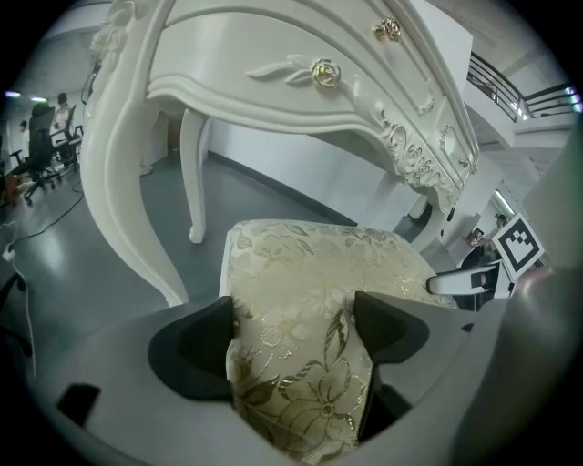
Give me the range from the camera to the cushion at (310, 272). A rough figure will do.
Maybe 11 cm.
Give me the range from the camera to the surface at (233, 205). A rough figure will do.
Maybe 98 cm.
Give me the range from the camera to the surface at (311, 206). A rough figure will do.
Maybe 123 cm.
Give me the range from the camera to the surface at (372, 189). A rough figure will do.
Maybe 95 cm.
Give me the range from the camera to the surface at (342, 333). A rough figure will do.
Maybe 9 cm.
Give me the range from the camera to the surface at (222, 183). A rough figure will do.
Maybe 119 cm.
